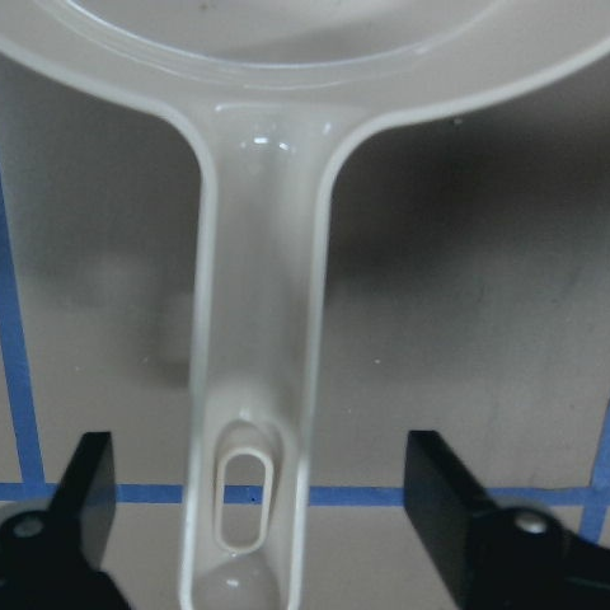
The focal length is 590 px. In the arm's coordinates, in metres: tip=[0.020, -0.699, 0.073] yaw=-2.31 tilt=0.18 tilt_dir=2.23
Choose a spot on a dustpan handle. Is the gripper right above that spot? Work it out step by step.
Dustpan handle: at (256, 380)
Where the gripper would land: (261, 448)
Gap right in the picture ~ -0.002 m
Gap up in the picture ~ 0.026 m
Picture right, in the arm's axes = (cos(yaw), sin(yaw)) = (cos(-2.31), sin(-2.31)) = (-0.674, -0.739)
Picture up, in the arm's axes = (-sin(yaw), cos(yaw)) = (0.739, -0.674)
Move = gap right * picture right + gap up * picture up = -0.002 * (-0.674, -0.739) + 0.026 * (0.739, -0.674) = (0.021, -0.016) m
Goal = tip + move = (0.020, -0.699) + (0.021, -0.016) = (0.041, -0.715) m
Length of the move = sqrt(0.021**2 + (-0.016)**2) = 0.026 m
Lined up (within 0.02 m)? 0.026 >= 0.02, so no
